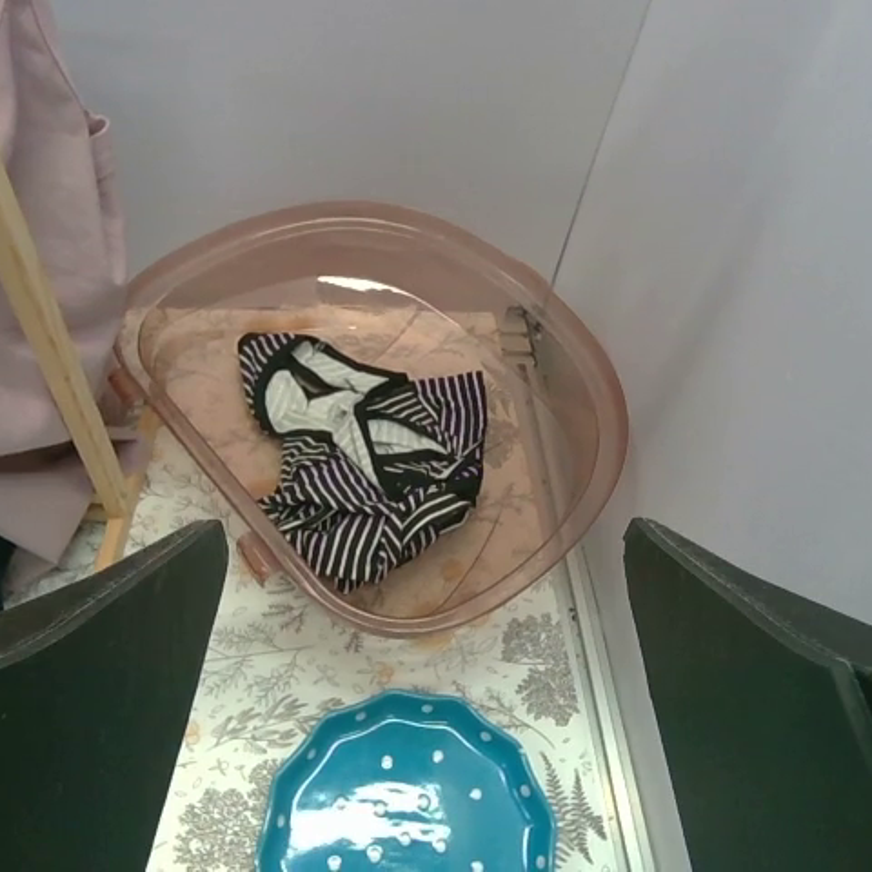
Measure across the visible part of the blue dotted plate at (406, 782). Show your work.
Actual size ≈ 18.0 cm
Edge pixels: (275, 782), (536, 782)
Size in the image = 536 - 275 = 261 px
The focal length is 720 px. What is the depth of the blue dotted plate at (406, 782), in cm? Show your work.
Depth = focal length * actual size / size in the image = 720 * 18.0 / 261 = 49.7 cm
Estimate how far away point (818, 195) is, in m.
0.356
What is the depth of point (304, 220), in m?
0.683
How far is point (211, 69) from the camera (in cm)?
57.7
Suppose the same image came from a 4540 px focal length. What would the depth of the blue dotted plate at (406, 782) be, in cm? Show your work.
Depth = focal length * actual size / size in the image = 4540 * 18.0 / 261 = 313.1 cm
